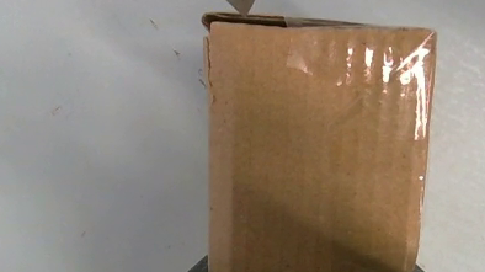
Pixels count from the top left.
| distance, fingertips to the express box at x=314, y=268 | 1.3 in. |
